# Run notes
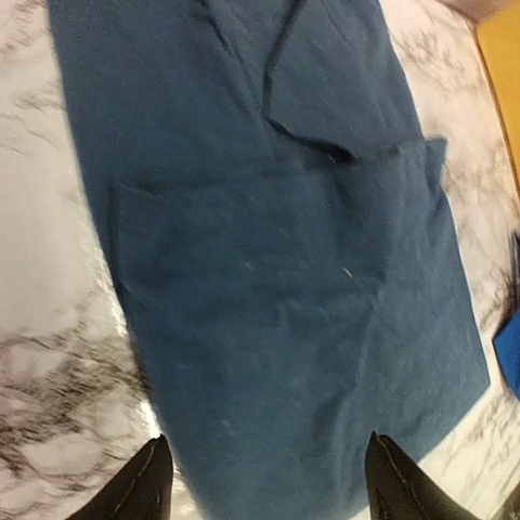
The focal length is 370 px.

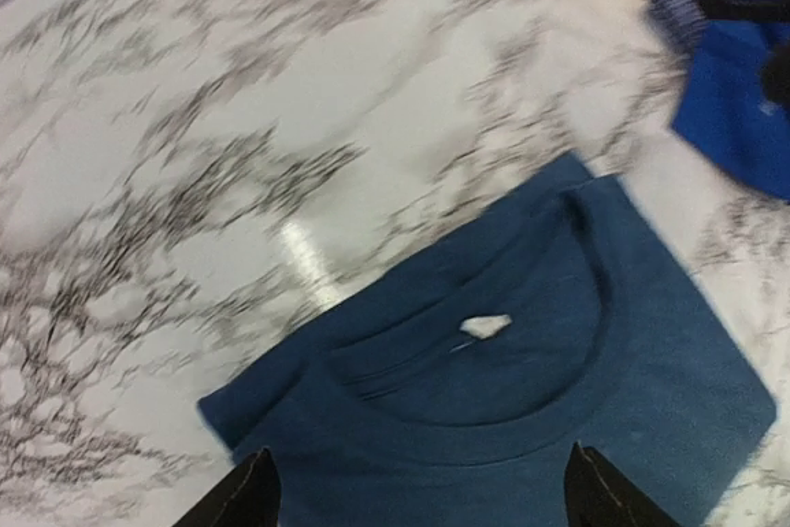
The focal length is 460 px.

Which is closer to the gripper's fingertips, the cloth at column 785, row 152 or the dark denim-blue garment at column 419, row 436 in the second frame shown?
The dark denim-blue garment.
